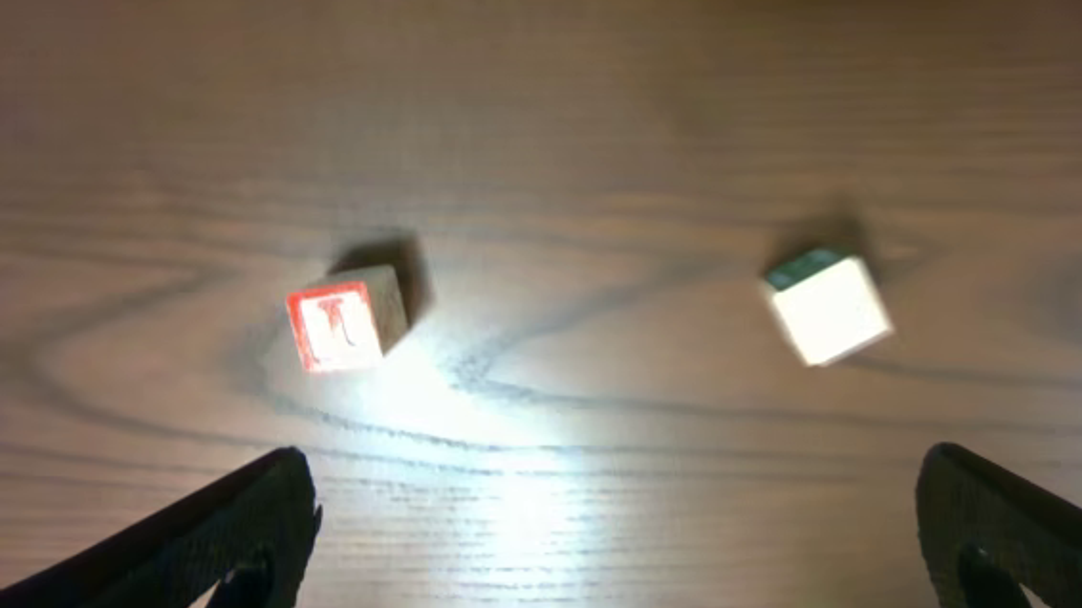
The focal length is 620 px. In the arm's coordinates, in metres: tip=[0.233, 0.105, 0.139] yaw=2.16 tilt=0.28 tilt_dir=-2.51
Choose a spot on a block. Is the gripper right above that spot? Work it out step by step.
Block: pixel (346, 314)
Spot straight below the gripper: (612, 295)
Gap right in the image ~ -0.094 m
Gap up in the image ~ -0.002 m
Image right, in the arm's axes = (cos(yaw), sin(yaw)) = (cos(2.16), sin(2.16)) = (-0.556, 0.831)
Image up, in the arm's axes = (-sin(yaw), cos(yaw)) = (-0.831, -0.556)
Move = gap right * image right + gap up * image up = -0.094 * (-0.556, 0.831) + (-0.002) * (-0.831, -0.556) = (0.054, -0.077) m
New position = tip + move = (0.233, 0.105) + (0.054, -0.077) = (0.287, 0.028) m
Distance to move = sqrt(0.054**2 + (-0.077)**2) = 0.094 m
Lined up (within 0.02 m)? 0.094 >= 0.02, so no
